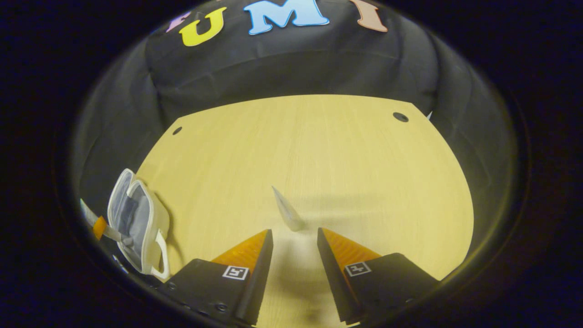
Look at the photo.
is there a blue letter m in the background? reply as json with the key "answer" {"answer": "yes"}
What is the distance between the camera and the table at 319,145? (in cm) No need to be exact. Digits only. 30
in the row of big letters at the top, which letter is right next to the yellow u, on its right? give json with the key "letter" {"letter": "m"}
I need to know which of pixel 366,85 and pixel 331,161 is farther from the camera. pixel 366,85
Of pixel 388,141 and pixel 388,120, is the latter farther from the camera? Yes.
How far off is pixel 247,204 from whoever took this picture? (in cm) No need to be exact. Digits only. 24
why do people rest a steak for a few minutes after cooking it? resting lets the juices settle back into the meat so less runs out when you cut it.
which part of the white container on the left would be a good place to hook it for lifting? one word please handle
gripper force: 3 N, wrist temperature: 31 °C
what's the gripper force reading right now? the gripper force is 3 N.
